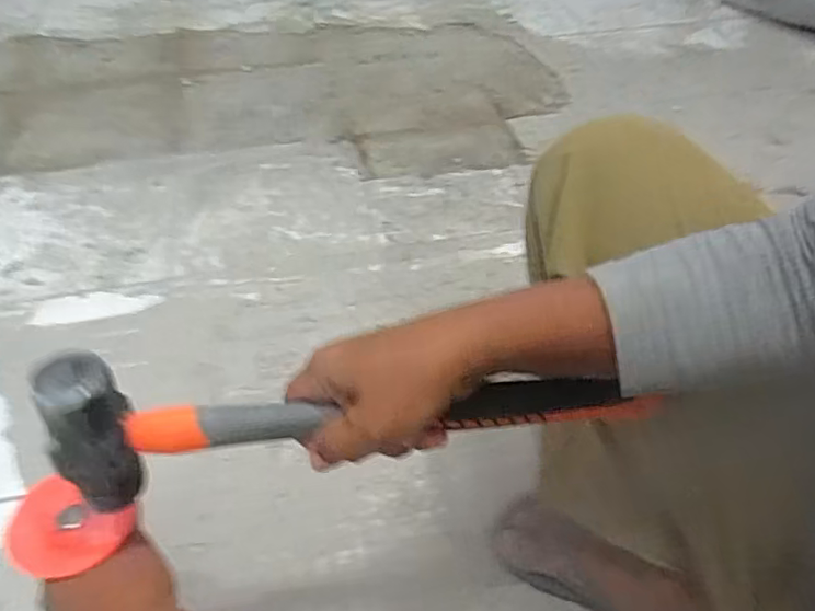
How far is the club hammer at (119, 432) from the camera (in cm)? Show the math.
Opposite edges: (31, 377), (648, 408)
Actual size across the line of sight ≈ 37.0 cm
Apparent size = √((648 − 31)² + (408 − 377)²) = 618 px
Focal length ≈ 630 px
Distance = focal length × actual size ÷ apparent size = 630 × 37.0 ÷ 618 = 37.7 cm
